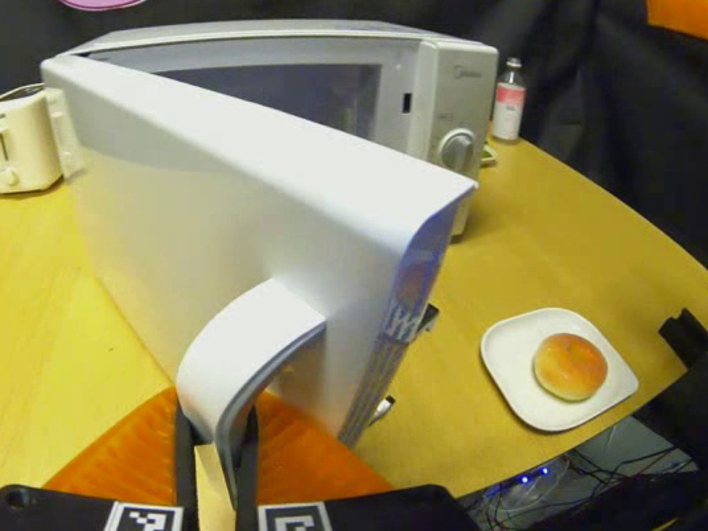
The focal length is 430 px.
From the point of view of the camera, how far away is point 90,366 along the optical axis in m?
0.278

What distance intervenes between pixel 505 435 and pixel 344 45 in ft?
1.237

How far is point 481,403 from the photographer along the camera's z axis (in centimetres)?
31.1

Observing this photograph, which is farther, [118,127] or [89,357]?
[89,357]

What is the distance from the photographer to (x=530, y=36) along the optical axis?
0.790 meters

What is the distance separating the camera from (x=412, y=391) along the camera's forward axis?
1.042 ft

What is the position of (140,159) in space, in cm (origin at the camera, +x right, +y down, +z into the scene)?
(-8.5, -4.9, 15.0)

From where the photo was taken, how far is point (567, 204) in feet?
2.002

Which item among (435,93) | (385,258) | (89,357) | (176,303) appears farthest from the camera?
(435,93)

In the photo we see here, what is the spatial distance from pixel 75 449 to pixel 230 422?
0.686 ft

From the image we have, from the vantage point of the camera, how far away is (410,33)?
349mm

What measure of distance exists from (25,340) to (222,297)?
10.67 inches

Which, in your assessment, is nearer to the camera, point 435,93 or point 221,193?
point 221,193

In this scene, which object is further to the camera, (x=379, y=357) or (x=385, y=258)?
(x=379, y=357)

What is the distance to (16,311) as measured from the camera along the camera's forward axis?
11.90 inches

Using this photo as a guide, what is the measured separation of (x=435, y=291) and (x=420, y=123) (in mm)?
182

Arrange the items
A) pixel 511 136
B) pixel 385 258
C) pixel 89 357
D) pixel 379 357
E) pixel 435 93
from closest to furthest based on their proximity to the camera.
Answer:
1. pixel 385 258
2. pixel 379 357
3. pixel 89 357
4. pixel 435 93
5. pixel 511 136

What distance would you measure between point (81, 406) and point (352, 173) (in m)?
0.280

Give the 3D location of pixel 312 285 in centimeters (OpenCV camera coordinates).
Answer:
(-1.0, 0.6, 10.8)

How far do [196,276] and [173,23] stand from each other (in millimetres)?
718

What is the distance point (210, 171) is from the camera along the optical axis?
0.382ft

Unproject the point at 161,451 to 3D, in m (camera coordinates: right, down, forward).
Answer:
(-0.045, 0.058, 0.094)

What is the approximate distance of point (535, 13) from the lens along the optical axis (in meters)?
0.752
